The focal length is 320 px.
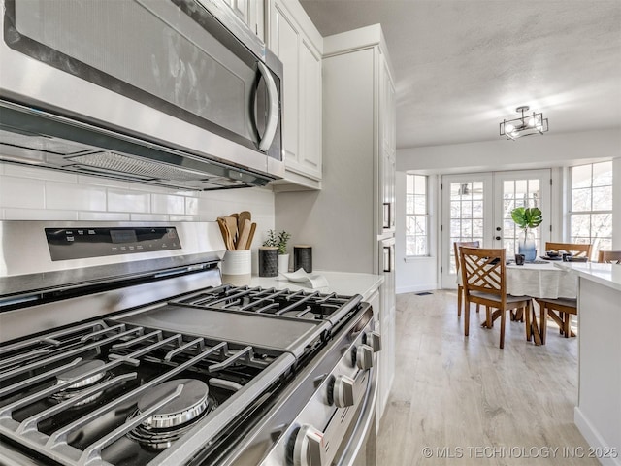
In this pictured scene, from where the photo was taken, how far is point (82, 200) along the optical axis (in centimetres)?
93

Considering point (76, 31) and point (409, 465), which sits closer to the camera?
point (76, 31)

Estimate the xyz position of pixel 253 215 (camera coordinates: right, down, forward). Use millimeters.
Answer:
(-322, -102, 1802)

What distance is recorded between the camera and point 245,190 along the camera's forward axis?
1.71 metres

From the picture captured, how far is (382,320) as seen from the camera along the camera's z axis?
1.85 m

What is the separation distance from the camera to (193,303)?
3.35 ft

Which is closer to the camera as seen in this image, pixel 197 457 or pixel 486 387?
pixel 197 457

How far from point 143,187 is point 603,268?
2323 mm

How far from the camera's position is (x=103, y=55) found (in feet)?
1.92

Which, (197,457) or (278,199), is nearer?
(197,457)

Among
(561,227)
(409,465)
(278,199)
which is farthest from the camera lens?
(561,227)

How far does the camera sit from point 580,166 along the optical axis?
15.4 ft

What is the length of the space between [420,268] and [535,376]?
311 centimetres

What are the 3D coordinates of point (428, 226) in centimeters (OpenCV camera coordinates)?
(209, -11, 562)

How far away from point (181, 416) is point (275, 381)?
6.2 inches

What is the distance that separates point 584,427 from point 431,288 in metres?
3.88

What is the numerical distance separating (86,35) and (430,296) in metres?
5.18

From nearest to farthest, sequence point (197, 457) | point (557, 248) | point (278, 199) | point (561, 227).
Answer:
point (197, 457), point (278, 199), point (557, 248), point (561, 227)

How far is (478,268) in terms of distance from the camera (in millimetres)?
3107

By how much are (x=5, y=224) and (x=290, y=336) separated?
690mm

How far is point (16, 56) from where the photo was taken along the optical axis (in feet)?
1.49

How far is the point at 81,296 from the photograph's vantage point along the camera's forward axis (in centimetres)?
85

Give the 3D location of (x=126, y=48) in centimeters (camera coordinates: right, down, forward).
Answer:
(-36, -37, 63)
